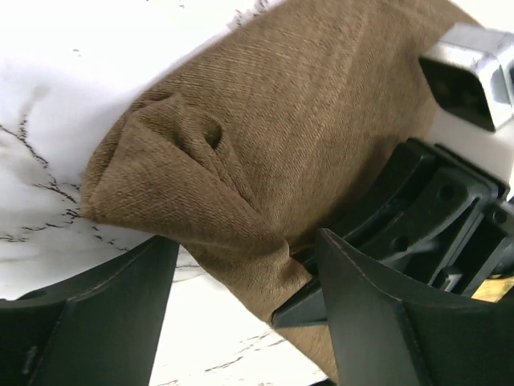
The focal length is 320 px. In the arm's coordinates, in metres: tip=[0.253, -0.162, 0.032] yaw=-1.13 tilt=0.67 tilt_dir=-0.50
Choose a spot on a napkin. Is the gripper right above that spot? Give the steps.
Napkin: pixel (321, 104)
Where the gripper would land: (245, 236)
Gap right in the image: about 0.053 m
Gap up in the image: about 0.052 m
Image right, in the arm's axes = (cos(yaw), sin(yaw)) = (cos(-1.13), sin(-1.13)) = (0.427, -0.904)
Image up, in the arm's axes = (-sin(yaw), cos(yaw)) = (0.904, 0.427)
Move = gap right * image right + gap up * image up = 0.053 * (0.427, -0.904) + 0.052 * (0.904, 0.427) = (0.070, -0.026) m
Target = tip + move = (0.253, -0.162) + (0.070, -0.026) = (0.323, -0.188) m
Length of the move = sqrt(0.070^2 + (-0.026)^2) = 0.075 m
Lined up (within 0.02 m)? 0.075 >= 0.02, so no
